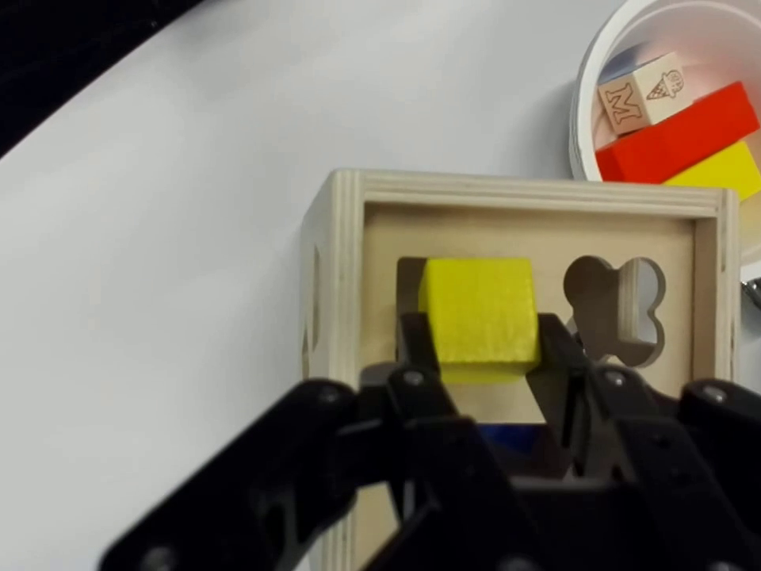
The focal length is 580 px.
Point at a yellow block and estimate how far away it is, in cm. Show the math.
Location: (478, 298)
Edge pixels: (430, 322), (536, 317)
Size in pixels = √((536 - 430)² + (322 - 317)²) = 106 px
True size ≈ 2.9 cm
Distance = focal length × true size / size in pixels = 580 × 2.9 / 106 = 15.9 cm
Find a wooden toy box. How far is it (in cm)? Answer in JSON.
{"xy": [386, 216], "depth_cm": 17.5}
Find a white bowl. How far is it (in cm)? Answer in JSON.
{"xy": [745, 40], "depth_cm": 30.2}
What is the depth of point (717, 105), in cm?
30.5
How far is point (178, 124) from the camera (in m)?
0.297
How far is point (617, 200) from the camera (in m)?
0.185
